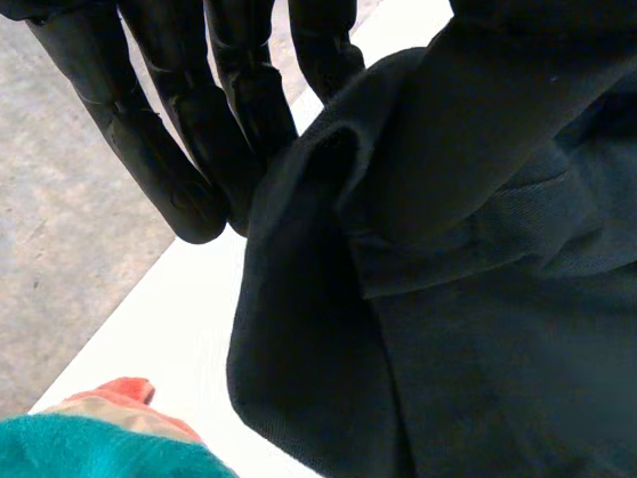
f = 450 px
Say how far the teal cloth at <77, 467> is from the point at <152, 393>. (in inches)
It's about 7.2 in.

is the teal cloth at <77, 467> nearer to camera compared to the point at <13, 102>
yes

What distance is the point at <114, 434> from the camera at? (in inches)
Somewhere near 9.9 in.

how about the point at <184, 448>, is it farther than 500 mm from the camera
no

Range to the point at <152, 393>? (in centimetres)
Looks like 41.3 cm.

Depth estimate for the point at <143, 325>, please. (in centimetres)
Somewhere near 53.5 cm.

